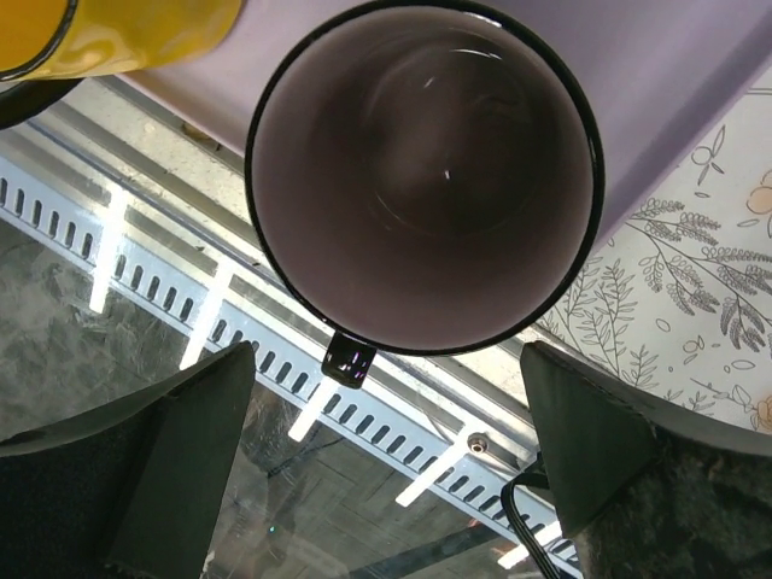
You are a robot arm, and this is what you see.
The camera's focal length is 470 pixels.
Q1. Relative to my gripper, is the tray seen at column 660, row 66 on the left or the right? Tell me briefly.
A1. Looks like right.

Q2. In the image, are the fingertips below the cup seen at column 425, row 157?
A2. Yes.

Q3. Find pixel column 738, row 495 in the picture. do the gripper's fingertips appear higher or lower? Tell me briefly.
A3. In the picture, the gripper's fingertips appear higher than pixel column 738, row 495.

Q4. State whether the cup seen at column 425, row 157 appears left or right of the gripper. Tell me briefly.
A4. The cup seen at column 425, row 157? right.

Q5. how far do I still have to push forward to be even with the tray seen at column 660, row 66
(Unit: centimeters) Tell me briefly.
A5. Estimated 8.3 cm.

